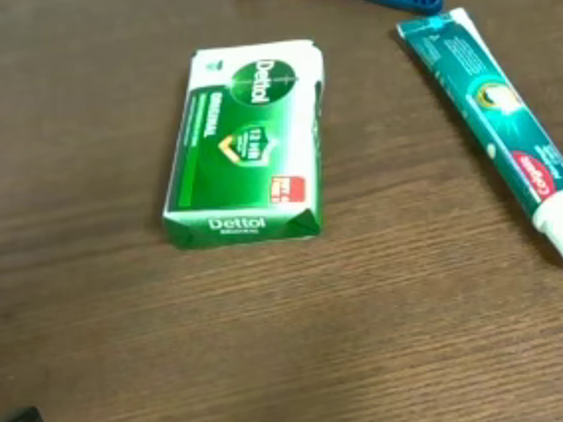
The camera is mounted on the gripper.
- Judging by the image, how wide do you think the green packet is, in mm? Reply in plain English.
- 57 millimeters wide.
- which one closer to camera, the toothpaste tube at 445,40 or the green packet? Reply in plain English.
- The green packet, by the look of it.
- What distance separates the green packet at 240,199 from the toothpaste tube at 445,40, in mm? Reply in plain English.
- Roughly 123 millimeters.
